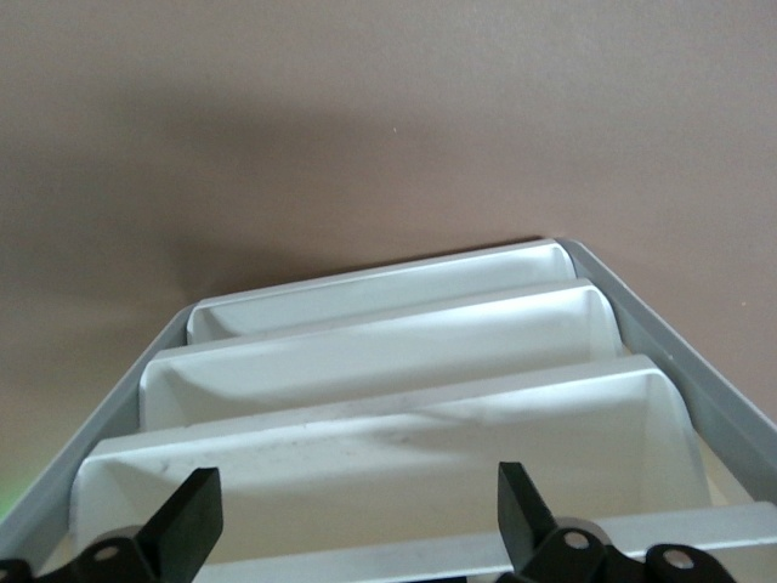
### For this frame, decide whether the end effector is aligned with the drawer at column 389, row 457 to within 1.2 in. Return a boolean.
true

